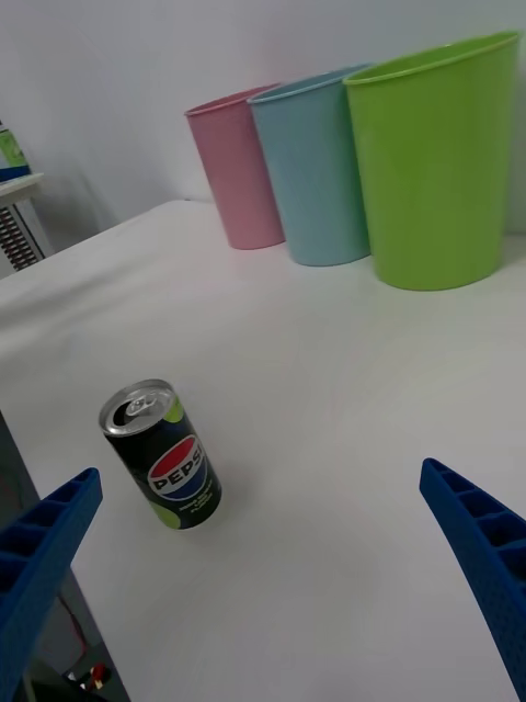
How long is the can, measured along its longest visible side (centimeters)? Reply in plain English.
Somewhere around 11.1cm.
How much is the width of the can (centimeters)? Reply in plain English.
Somewhere near 5.0cm.
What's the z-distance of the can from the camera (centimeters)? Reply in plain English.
The can sits about 27.1cm away.
